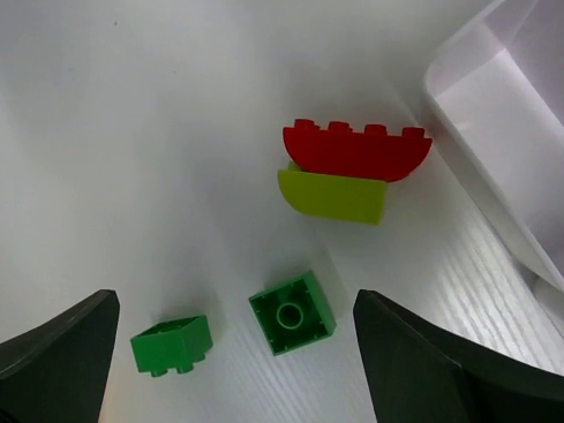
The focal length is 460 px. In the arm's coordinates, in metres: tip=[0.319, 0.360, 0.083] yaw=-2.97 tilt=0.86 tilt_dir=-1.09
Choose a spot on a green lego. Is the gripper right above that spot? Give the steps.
Green lego: at (293, 312)
Spot straight below the gripper: (297, 267)
Offset right in the picture ≈ 0.001 m
Offset up in the picture ≈ -0.020 m
Picture right, in the arm's axes = (cos(yaw), sin(yaw)) = (cos(-2.97), sin(-2.97)) = (-0.985, -0.171)
Picture up, in the arm's axes = (-sin(yaw), cos(yaw)) = (0.171, -0.985)
Move = offset right · picture right + offset up · picture up = 0.001 · (-0.985, -0.171) + (-0.020) · (0.171, -0.985) = (-0.004, 0.020) m
Target = tip + move = (0.319, 0.360) + (-0.004, 0.020) = (0.315, 0.380) m
Length of the move = √((-0.004)² + 0.020²) = 0.02040 m
Lined up (within 0.02 m)? 0.02040 ≥ 0.02, so no
